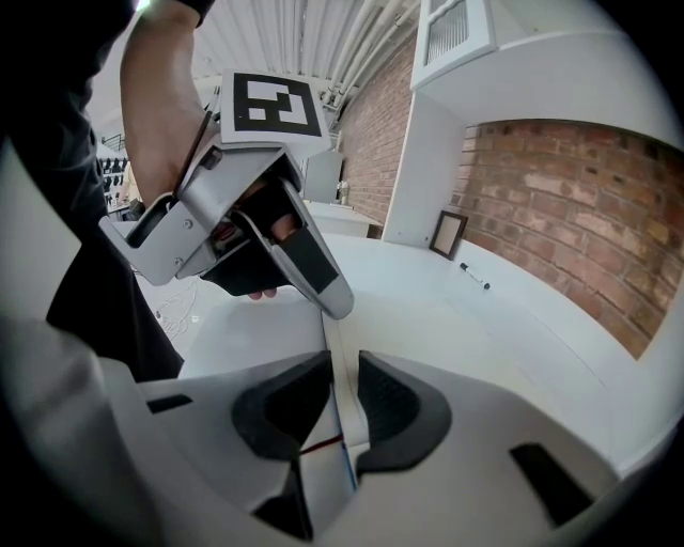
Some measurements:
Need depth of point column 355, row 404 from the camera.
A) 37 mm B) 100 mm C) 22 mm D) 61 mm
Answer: B)
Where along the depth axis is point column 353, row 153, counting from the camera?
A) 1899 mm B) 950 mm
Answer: A)
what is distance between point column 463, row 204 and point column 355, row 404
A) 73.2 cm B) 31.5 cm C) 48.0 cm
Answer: A)
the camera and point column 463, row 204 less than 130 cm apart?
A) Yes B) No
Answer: A)
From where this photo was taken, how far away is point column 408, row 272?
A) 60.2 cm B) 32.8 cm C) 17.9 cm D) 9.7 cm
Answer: B)
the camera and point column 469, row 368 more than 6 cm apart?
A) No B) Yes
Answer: B)
